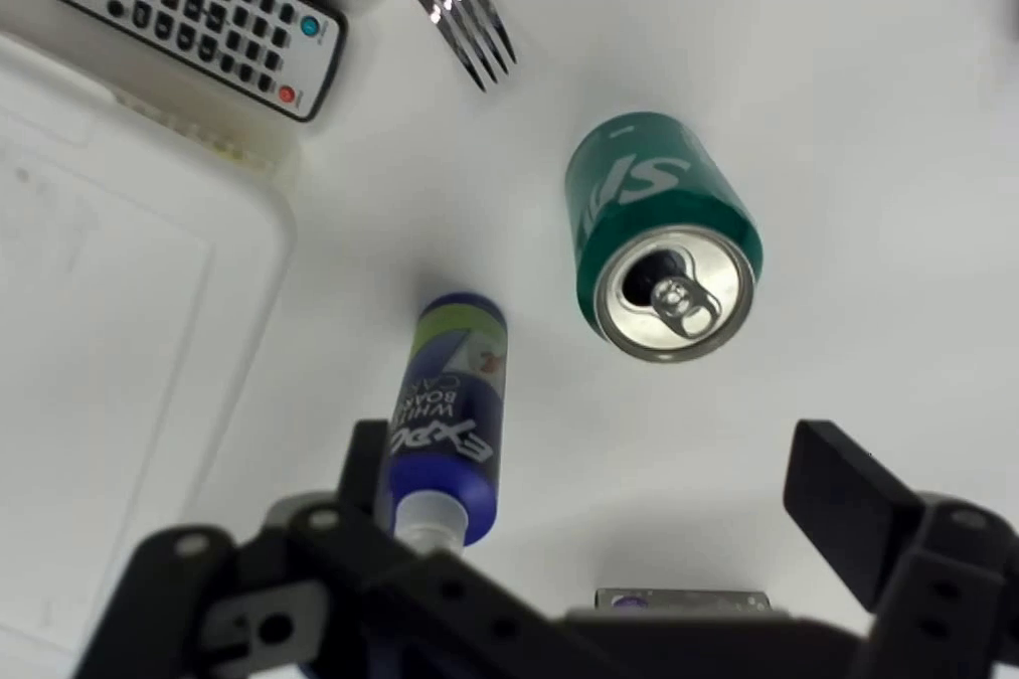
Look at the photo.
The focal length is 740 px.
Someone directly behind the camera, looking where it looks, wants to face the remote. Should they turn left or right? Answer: left
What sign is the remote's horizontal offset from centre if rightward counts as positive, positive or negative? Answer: negative
